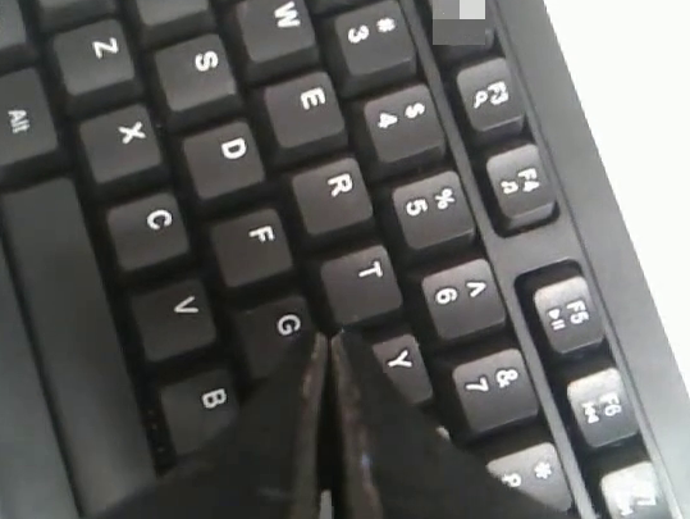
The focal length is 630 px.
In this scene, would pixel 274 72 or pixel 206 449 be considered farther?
pixel 274 72

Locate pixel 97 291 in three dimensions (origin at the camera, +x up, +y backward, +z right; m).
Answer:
(-0.006, -0.126, -0.050)

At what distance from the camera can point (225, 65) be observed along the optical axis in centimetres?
12.9

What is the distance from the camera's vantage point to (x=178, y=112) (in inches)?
5.06

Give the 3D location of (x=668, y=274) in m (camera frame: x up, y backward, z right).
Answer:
(-0.003, -0.153, 0.076)

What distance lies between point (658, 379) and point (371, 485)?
90mm

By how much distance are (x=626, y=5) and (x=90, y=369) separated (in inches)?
5.85

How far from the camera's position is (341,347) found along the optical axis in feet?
0.352

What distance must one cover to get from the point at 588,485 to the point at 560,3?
0.109 m

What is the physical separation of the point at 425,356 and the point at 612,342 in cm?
3.8

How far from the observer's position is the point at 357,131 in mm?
131

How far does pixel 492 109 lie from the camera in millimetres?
131

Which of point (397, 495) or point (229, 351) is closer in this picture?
point (397, 495)

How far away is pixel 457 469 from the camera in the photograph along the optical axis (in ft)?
0.234

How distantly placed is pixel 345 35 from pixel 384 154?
2.6 centimetres

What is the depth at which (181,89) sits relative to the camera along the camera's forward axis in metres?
0.129

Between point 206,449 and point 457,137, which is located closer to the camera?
point 206,449

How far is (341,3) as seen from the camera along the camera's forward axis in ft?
0.433

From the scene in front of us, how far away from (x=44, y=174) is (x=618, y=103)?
5.19 inches

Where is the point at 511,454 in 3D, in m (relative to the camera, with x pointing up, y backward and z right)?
(-0.038, -0.128, 0.033)

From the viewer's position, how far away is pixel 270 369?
0.416 ft
